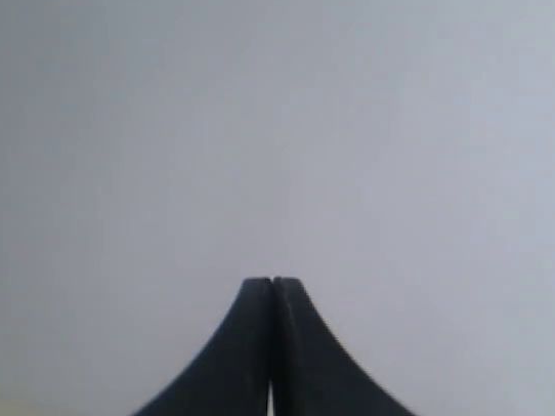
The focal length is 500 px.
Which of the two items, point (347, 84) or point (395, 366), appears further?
point (395, 366)

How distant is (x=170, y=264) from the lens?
631 mm

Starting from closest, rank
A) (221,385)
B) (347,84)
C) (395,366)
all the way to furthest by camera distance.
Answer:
(221,385)
(347,84)
(395,366)

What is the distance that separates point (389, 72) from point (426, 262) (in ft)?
0.770

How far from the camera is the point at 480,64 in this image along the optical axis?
57.9 cm

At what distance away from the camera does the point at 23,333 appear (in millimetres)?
642

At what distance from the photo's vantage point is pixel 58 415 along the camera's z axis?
26.07 inches

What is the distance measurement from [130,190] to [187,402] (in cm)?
56.9

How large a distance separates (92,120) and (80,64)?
6.6 centimetres

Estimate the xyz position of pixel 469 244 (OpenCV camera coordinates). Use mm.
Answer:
(233, 44, 621)

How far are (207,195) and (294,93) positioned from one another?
0.528 feet

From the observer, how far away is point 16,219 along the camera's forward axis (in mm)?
618

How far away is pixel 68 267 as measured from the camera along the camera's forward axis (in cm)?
63.1

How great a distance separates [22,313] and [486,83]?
2.055 ft

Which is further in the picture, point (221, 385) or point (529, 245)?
point (529, 245)

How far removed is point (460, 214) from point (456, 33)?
0.212 m

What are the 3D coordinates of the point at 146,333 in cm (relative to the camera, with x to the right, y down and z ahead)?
(-16.5, 15.8, 64.8)

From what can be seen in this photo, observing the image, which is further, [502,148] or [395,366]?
[395,366]

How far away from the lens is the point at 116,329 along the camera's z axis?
25.43 inches

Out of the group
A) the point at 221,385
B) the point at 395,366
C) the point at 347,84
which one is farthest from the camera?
the point at 395,366

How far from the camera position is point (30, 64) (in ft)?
1.904

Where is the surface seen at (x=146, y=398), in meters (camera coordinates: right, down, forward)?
(-0.166, 0.241, 0.660)

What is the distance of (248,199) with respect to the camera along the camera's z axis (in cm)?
61.4
